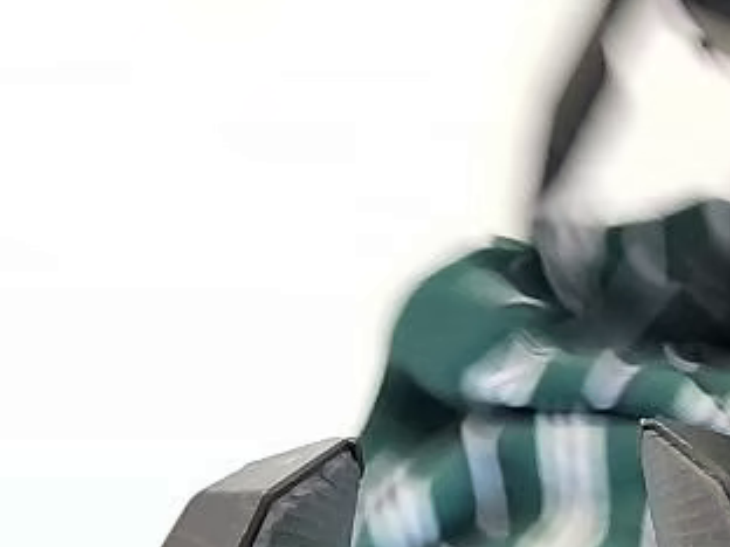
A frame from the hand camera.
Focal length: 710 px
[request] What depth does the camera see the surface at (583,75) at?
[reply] The camera is 20.8 cm from the surface at (583,75).
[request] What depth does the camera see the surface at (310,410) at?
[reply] The camera is 23.2 cm from the surface at (310,410).
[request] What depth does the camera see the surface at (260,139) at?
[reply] The camera is 36.1 cm from the surface at (260,139).
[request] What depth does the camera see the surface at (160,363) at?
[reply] The camera is 27.5 cm from the surface at (160,363).
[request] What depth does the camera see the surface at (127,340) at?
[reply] The camera is 28.9 cm from the surface at (127,340).
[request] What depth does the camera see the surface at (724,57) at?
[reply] The camera is 19.5 cm from the surface at (724,57).
